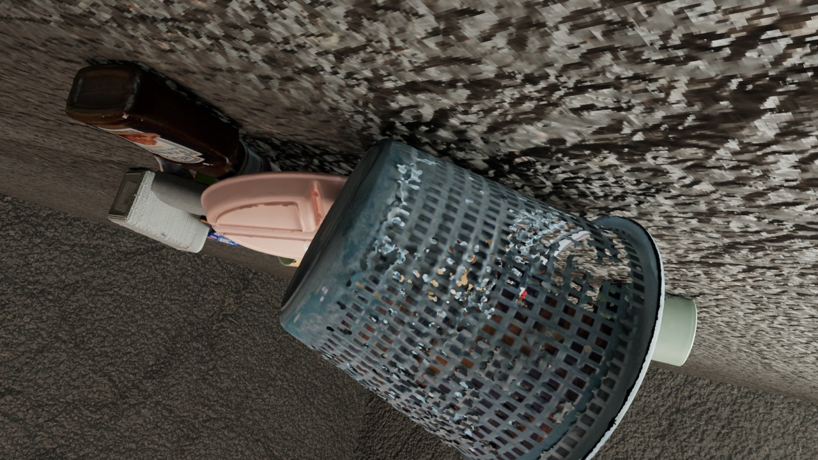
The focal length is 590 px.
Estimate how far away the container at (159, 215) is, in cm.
84.5
